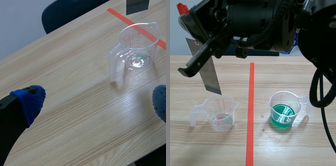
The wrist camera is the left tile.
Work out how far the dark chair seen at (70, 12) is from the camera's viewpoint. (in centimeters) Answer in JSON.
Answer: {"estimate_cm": 64.9}
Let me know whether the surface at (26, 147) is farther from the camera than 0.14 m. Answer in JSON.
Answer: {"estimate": true}
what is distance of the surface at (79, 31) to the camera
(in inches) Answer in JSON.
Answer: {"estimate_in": 22.0}
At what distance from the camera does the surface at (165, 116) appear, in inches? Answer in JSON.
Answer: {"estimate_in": 3.5}
